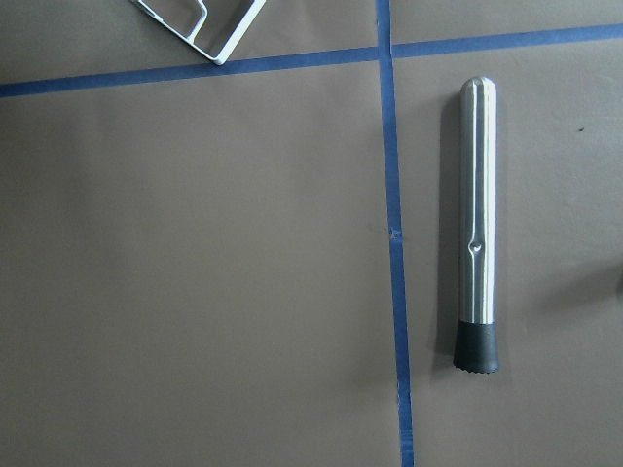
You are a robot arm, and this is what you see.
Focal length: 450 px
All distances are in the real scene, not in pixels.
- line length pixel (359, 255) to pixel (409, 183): 6.6 centimeters
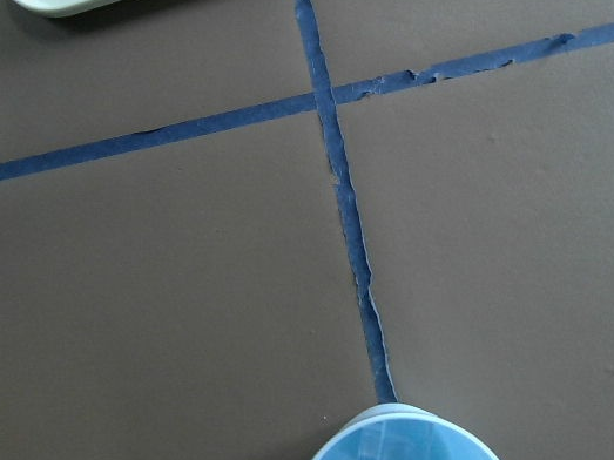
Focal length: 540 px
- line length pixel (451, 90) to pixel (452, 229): 7.3 centimeters
